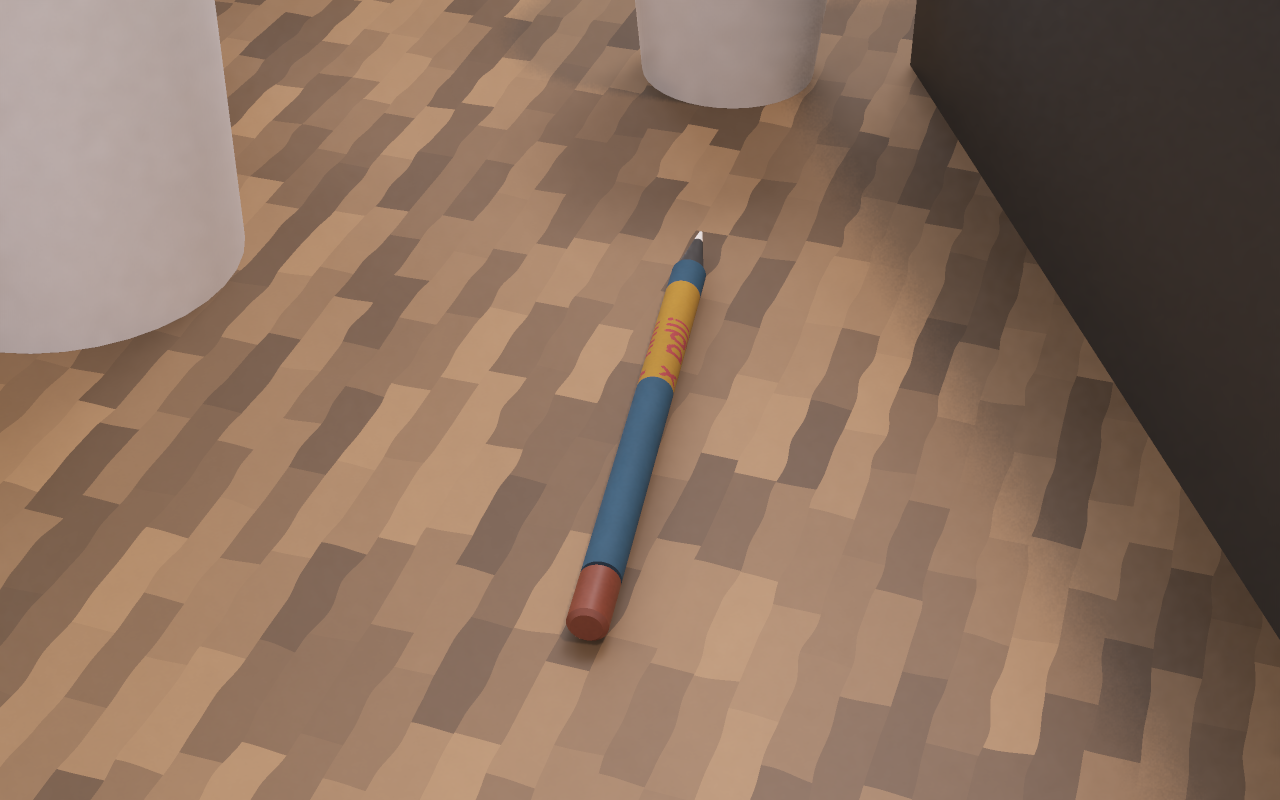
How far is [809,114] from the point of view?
0.544 metres

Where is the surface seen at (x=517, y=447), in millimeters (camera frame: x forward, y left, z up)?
(421, 26, -10)

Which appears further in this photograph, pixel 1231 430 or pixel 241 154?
pixel 241 154

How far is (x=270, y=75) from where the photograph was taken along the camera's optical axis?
560mm

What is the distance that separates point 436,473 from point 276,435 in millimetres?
38

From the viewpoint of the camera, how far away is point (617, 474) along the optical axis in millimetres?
401

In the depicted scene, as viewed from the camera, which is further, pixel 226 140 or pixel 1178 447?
pixel 226 140

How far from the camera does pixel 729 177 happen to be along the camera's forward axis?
1.691 feet

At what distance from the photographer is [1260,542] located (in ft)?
1.242

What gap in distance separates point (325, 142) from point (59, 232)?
4.41 inches

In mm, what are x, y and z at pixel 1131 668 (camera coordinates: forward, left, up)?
(368, -93, -51)

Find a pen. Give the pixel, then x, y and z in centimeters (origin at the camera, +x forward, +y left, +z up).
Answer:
(637,452), at (40.6, 0.1, -1.1)

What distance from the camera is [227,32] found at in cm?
58.2

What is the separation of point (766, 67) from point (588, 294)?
0.108 metres

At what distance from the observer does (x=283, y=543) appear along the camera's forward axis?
394 millimetres

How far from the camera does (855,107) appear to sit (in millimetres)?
548

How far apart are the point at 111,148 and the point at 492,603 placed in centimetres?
13.5

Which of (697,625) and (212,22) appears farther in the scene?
(212,22)
